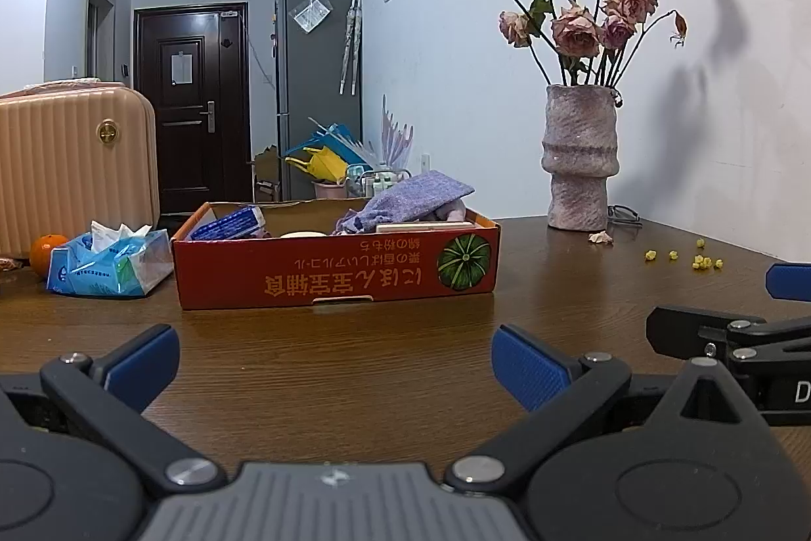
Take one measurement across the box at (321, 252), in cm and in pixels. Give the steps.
Actual span ≈ 32.8 cm
Endpoints: (173, 257), (498, 247)
Span in the image = sqrt((498 - 173)^2 + (257 - 247)^2) = 325 px
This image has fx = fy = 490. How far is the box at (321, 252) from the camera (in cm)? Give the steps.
Depth = focal length * actual span / span in the image = 490 * 32.8 / 325 = 49.5 cm
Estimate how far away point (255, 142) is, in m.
4.937
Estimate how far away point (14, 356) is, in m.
0.346
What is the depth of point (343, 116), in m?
3.309
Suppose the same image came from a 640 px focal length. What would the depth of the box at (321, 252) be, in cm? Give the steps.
Depth = focal length * actual span / span in the image = 640 * 32.8 / 325 = 64.6 cm
